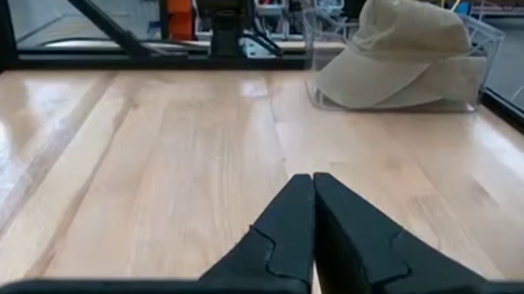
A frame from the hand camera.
camera depth of the tan hat at (404, 67) ... 57 cm
width across the tan hat at (404, 67) ... 18 cm
